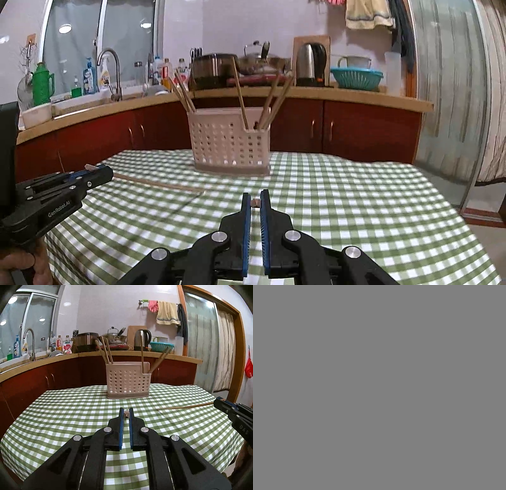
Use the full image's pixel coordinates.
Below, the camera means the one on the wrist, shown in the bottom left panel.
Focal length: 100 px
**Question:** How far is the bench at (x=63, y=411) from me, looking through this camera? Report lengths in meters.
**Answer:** 0.30

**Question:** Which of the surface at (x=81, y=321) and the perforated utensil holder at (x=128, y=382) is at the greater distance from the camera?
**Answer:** surface at (x=81, y=321)

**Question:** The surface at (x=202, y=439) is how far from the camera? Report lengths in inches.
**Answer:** 7

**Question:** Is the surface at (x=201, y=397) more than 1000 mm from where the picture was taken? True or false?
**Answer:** false

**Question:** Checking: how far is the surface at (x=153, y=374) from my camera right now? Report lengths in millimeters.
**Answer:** 755

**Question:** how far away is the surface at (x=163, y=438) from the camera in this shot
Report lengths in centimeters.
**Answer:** 6

